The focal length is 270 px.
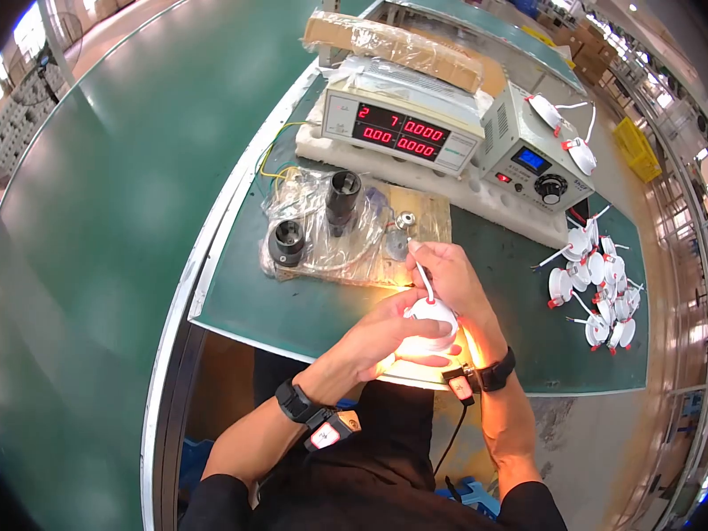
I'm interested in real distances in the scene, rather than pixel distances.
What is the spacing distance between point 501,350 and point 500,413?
0.094 m

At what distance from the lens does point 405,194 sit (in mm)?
420

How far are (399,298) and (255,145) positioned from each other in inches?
14.64

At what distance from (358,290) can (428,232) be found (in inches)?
5.49

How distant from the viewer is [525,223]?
42.1 cm

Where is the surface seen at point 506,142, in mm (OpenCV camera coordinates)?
(241, -195, 348)

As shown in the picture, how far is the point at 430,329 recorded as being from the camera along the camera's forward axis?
0.279 metres

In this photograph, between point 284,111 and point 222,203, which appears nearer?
point 222,203

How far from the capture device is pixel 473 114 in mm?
316

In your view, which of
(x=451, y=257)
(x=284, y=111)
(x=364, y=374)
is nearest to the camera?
(x=364, y=374)

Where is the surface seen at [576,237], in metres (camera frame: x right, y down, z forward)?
(0.456, -0.056, 0.419)

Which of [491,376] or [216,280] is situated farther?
[216,280]

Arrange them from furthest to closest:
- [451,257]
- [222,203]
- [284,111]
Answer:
[284,111], [222,203], [451,257]

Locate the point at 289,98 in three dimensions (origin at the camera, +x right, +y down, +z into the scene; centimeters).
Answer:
(-14.0, -35.6, 49.0)

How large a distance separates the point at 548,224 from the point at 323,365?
1.569 ft

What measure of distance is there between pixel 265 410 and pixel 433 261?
267 mm

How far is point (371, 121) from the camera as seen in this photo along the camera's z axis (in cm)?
32.0

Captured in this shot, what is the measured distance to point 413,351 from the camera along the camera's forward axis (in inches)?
11.93

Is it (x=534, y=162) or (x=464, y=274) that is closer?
(x=464, y=274)

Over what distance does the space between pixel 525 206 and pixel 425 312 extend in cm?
31.4

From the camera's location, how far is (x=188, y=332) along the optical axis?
1.220 feet

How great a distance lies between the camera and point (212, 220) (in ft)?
1.282

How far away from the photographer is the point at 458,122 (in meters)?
0.294
